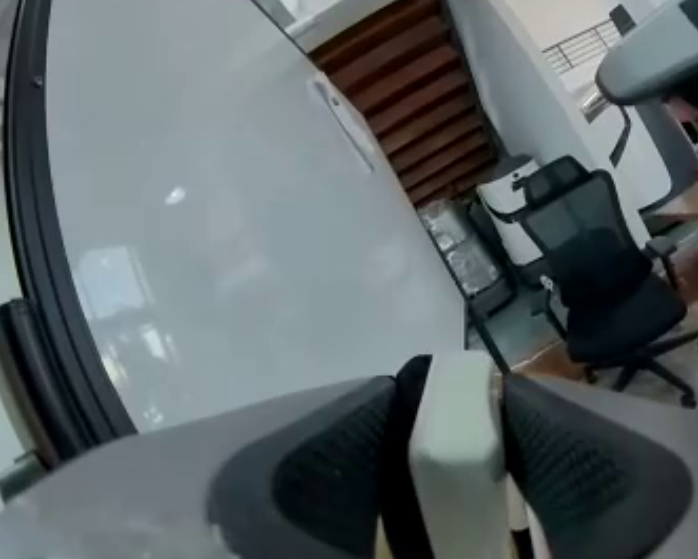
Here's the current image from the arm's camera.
The spot at (220,150) and the spot at (188,174): which one is nearer to the camera? spot at (188,174)
Checking: how far is the spot at (580,211) from my camera right now in centimetres? Just the number. 127.3
Tell me the distance from the viewpoint to the spot at (460,477). [centimetres] Just the number. 8.1
Compare the depth of the spot at (161,112) and the spot at (264,222); which is closer to the camera? spot at (161,112)
What distance is the spot at (456,45) from the camera at in centimetres? Just the number. 199.6
